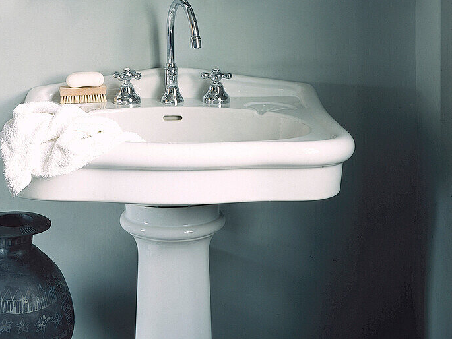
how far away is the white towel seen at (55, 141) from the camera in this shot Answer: 1.74 m.
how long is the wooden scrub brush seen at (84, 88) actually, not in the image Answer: 0.09 m.
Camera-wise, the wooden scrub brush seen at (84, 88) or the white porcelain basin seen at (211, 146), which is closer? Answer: The white porcelain basin.
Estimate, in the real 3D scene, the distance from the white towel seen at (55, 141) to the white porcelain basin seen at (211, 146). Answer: 0.28 m.
